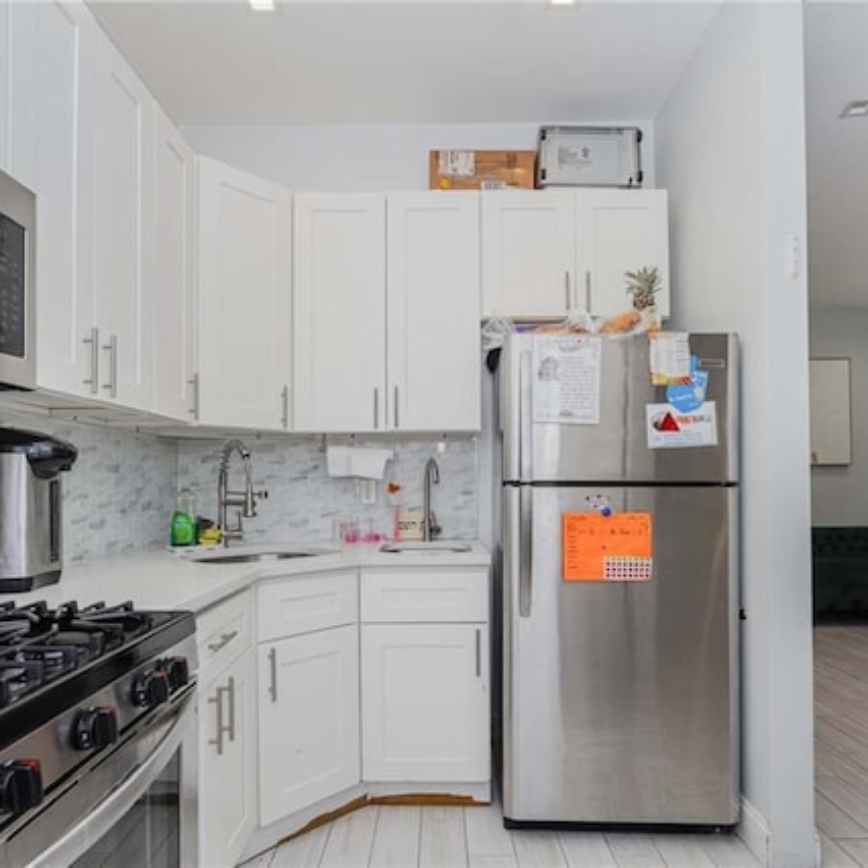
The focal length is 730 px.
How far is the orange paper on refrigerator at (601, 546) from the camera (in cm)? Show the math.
Endpoints: (561, 548), (653, 548)
Real size: about 30.1 cm
Size in the image = 653 - 561 = 92 px
Depth = focal length * real size / size in the image = 730 * 30.1 / 92 = 238.8 cm
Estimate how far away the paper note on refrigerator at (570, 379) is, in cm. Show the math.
Endpoints: (566, 334), (566, 424)
Real size: about 29.7 cm
Size in the image = 424 - 334 = 90 px
Depth = focal length * real size / size in the image = 730 * 29.7 / 90 = 240.9 cm
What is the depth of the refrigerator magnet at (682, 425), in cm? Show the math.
Endpoints: (646, 426), (717, 422)
Real size: about 23.3 cm
Size in the image = sqrt((717 - 646)^2 + (426 - 422)^2) = 71 px
Depth = focal length * real size / size in the image = 730 * 23.3 / 71 = 239.6 cm
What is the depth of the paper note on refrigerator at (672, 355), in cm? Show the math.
Endpoints: (669, 331), (669, 385)
Real size: about 17.6 cm
Size in the image = 385 - 331 = 54 px
Depth = focal length * real size / size in the image = 730 * 17.6 / 54 = 237.9 cm
